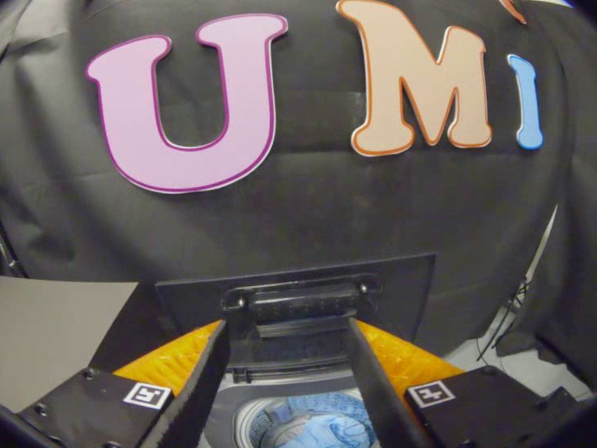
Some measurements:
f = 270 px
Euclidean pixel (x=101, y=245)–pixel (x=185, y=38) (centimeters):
37.2
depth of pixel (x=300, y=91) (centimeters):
30.1
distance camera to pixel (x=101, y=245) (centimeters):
34.0
